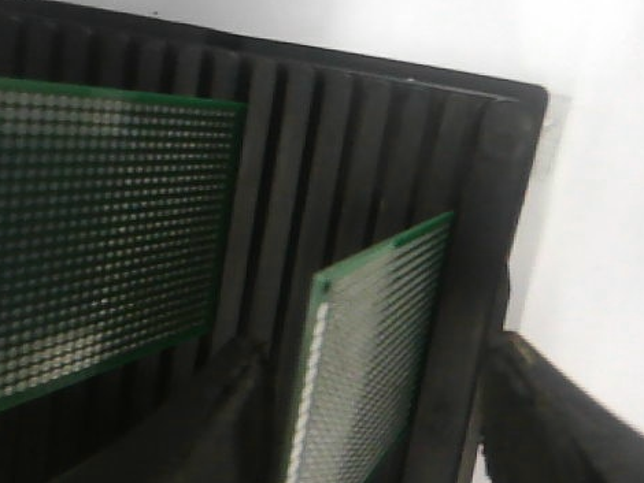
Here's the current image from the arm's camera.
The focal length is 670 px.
Quick one: how much further out is the surface at 150,43 than the surface at 23,248? Answer in inches. Tell me briefly. Answer: 1.8 inches more distance.
checking depth order, the surface at 618,173 or the surface at 18,390 nearer the camera? Tell me briefly. Answer: The surface at 18,390, it seems.
Say the depth of the surface at 615,126. Answer in inches. Tell me briefly. Answer: Somewhere near 7.3 inches.
Report the depth value at the surface at 426,262. Answer in inches. Tell me briefly. Answer: Depth: 6.0 inches.
Tell me if the surface at 181,319 is beyond 4.3 inches from the camera. Reply YES or NO. Answer: YES.
I need the actual distance from the surface at 181,319 to the surface at 18,390, not the on-screen one. Answer in inches. Tell me briefly. Answer: I'd say 1.7 inches.
